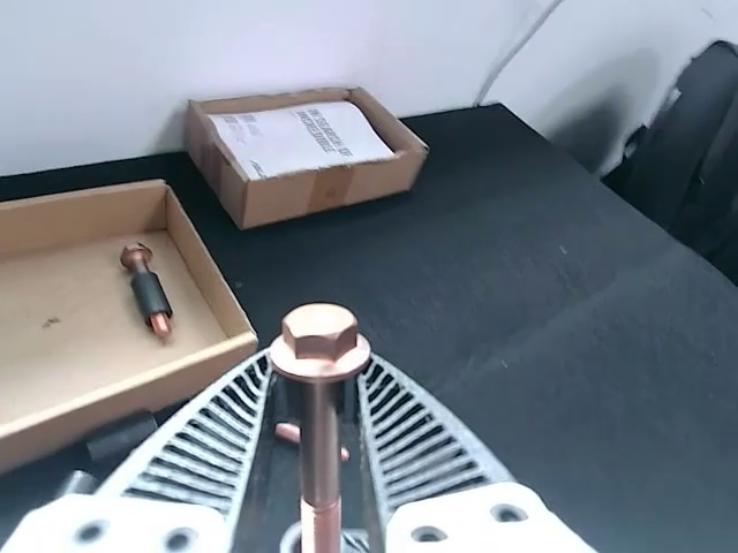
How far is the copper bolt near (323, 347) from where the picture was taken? 4.6 inches
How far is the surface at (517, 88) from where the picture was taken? 28.9 inches
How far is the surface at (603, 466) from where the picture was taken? 14.5 inches
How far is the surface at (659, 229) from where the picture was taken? 24.7 inches
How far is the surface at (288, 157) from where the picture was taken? 17.0 inches
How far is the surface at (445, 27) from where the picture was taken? 22.6 inches
